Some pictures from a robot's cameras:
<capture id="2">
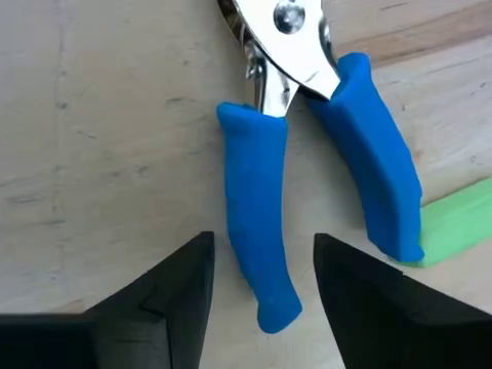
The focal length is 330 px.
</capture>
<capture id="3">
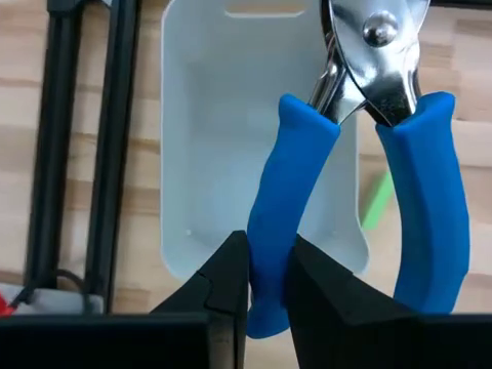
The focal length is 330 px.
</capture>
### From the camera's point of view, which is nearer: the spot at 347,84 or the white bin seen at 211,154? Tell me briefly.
The closer one is the spot at 347,84.

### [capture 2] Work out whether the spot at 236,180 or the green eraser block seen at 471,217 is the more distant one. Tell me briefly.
The green eraser block seen at 471,217 is more distant.

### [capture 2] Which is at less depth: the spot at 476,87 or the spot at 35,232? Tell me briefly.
It looks like the spot at 35,232 is nearer.

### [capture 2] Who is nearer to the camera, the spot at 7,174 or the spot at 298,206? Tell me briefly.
It's the spot at 7,174.

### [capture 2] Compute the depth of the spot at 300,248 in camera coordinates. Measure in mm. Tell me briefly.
119 mm or so.

